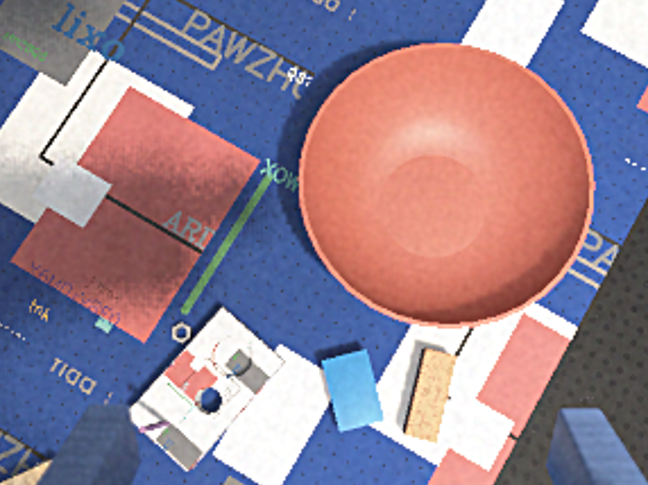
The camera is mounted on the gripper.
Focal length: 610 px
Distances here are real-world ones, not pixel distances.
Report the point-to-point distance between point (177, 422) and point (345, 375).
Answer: 12.0 centimeters
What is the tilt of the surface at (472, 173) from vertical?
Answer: 85°
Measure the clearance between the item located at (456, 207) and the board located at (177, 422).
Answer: 7.3 centimeters
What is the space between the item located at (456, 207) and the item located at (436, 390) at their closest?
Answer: 2.5 centimeters
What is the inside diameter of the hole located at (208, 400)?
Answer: 1.9 centimeters
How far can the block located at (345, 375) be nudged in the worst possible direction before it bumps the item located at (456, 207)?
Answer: 3.6 centimeters
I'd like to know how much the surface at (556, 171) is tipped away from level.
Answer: 58°
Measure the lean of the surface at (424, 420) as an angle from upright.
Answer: 89°
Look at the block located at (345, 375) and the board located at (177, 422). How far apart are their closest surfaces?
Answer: 2.7 centimeters
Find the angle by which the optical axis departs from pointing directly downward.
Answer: 13°
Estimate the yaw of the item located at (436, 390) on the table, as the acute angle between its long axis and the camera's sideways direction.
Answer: 75°
